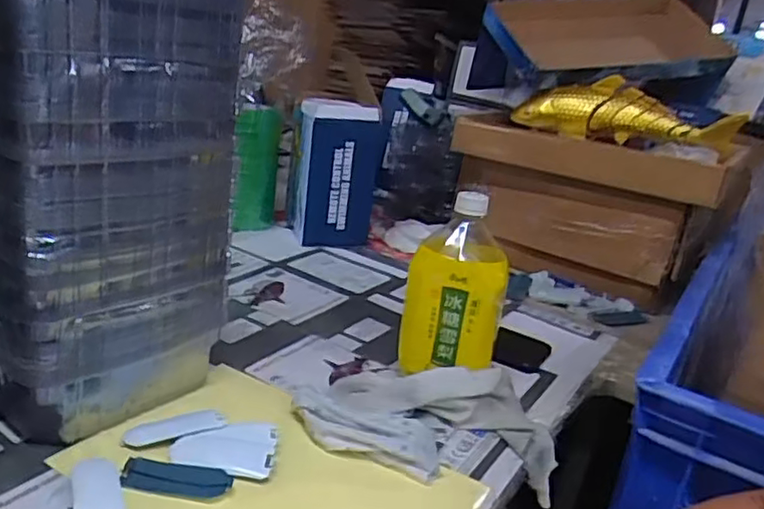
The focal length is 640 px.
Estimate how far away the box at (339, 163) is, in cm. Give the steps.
Edges: (345, 101), (332, 246)
Physical span ≈ 23.1 cm
Span in the image = √((345 − 332)² + (246 − 101)²) = 146 px
Distance = focal length × physical span / span in the image = 640 × 23.1 / 146 = 101.3 cm
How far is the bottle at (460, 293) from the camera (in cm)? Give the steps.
Edges: (470, 190), (444, 366)
Physical span ≈ 18.4 cm
Span in the image = √((470 − 444)² + (366 − 190)²) = 178 px
Distance = focal length × physical span / span in the image = 640 × 18.4 / 178 = 66.2 cm
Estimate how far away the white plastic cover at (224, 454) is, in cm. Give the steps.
Edges: (170, 445), (274, 464)
Physical span ≈ 8.7 cm
Span in the image = √((274 − 170)² + (464 − 445)²) = 106 px
Distance = focal length × physical span / span in the image = 640 × 8.7 / 106 = 52.5 cm
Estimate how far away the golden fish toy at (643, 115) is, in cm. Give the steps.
Edges: (532, 96), (741, 128)
Physical span ≈ 31.5 cm
Span in the image = √((741 − 532)² + (128 − 96)²) = 211 px
Distance = focal length × physical span / span in the image = 640 × 31.5 / 211 = 95.5 cm
